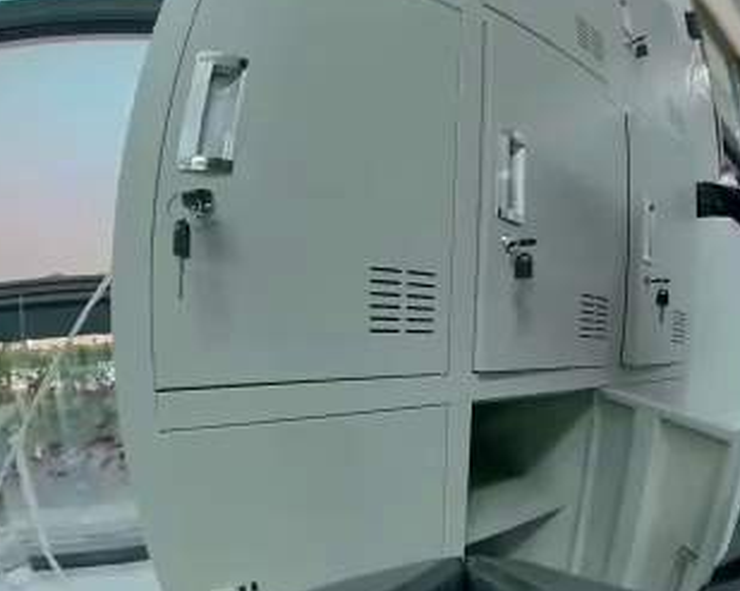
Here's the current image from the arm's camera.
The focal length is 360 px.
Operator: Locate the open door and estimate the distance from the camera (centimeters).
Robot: [654, 486], 33.7 centimetres
